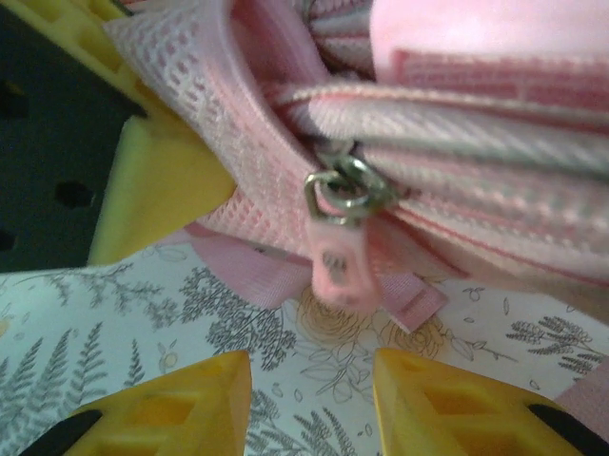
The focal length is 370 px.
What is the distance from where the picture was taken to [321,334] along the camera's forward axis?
0.19 meters

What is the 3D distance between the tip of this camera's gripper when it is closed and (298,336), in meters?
0.10

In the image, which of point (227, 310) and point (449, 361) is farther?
point (227, 310)

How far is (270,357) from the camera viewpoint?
186mm

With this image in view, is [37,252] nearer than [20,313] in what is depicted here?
Yes

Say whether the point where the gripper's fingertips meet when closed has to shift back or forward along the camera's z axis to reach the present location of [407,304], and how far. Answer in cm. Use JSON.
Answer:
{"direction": "forward", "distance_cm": 8.8}

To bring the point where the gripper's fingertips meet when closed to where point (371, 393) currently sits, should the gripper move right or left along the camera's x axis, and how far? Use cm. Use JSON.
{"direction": "right", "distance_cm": 2.8}

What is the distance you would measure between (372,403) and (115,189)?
0.15m

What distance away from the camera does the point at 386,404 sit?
8.2 centimetres

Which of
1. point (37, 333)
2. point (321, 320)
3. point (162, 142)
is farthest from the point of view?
point (37, 333)

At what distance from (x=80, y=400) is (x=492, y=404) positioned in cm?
20.6

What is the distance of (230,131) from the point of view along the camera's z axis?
0.06 metres

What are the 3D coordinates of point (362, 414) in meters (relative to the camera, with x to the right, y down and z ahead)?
(0.024, 0.083, 0.163)

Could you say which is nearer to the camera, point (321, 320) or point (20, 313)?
point (321, 320)

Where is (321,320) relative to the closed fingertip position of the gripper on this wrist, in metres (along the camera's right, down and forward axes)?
(0.006, 0.012, 0.099)

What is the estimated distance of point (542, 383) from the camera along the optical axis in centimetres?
15.6

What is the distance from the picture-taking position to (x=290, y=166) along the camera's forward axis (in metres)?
0.06

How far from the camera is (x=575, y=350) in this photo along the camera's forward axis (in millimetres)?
161

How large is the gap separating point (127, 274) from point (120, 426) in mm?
194

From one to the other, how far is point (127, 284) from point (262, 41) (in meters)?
0.21

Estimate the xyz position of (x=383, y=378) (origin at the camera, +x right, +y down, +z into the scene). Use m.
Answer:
(0.017, 0.034, 0.083)

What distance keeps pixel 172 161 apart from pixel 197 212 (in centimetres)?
2.2

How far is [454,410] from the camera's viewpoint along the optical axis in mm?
74

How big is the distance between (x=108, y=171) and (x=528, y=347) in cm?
18.0

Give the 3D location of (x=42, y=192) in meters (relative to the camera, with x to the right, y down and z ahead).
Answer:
(-0.044, -0.006, 0.062)

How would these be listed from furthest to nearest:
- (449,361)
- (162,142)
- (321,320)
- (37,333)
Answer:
(37,333) → (321,320) → (449,361) → (162,142)

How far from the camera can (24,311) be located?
0.767 ft
